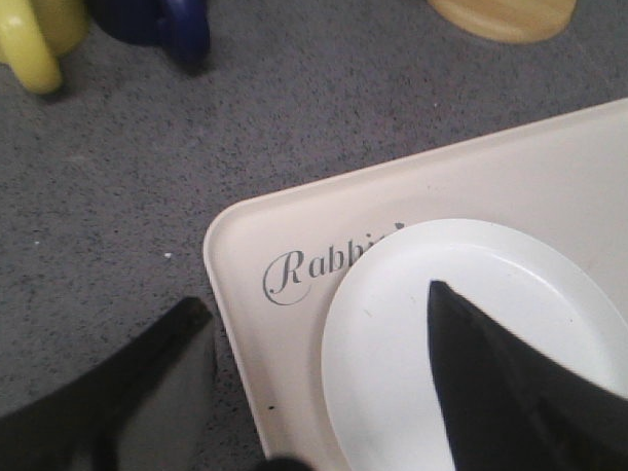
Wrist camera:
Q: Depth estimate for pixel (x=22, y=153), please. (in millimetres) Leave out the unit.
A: 328
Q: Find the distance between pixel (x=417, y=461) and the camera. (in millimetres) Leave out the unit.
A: 271
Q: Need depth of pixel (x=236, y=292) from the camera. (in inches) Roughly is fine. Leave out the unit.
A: 12
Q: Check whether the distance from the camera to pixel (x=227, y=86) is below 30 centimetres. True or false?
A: false
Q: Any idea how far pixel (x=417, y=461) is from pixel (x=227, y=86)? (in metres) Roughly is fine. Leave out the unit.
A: 0.28
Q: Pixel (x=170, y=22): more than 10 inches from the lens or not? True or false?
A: true
